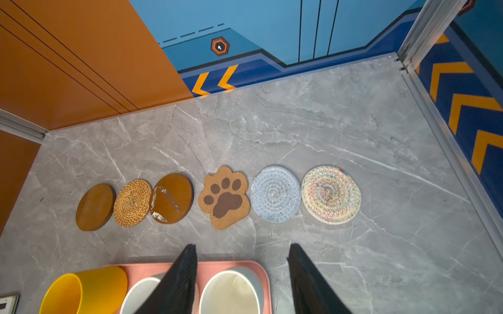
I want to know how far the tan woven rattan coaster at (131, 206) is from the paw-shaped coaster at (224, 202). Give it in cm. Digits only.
23.9
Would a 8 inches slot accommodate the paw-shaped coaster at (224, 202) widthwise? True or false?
True
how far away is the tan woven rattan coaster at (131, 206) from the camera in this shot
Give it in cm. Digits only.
43.2
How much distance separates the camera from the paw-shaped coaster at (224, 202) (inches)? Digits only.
15.0
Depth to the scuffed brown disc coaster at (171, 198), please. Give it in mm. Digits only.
407
